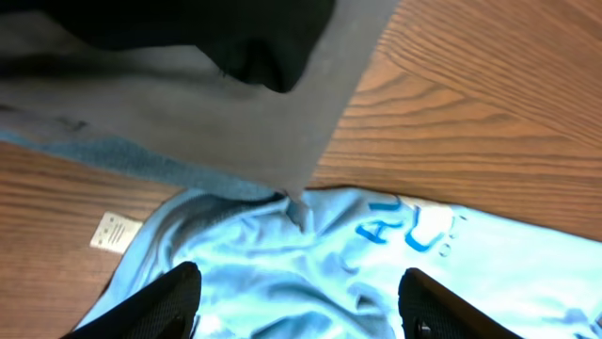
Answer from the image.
From the fingertips, how far forward (along the gripper axis) is the gray garment @ (153,95) (cm)? A rough figure will do. 4 cm.
On which side, left or right, of the fingers is the gray garment @ (153,95)? Left.
I need to know whether the black garment @ (256,36) is less than 10 cm from the hand's fingertips. (Y/N) Y.
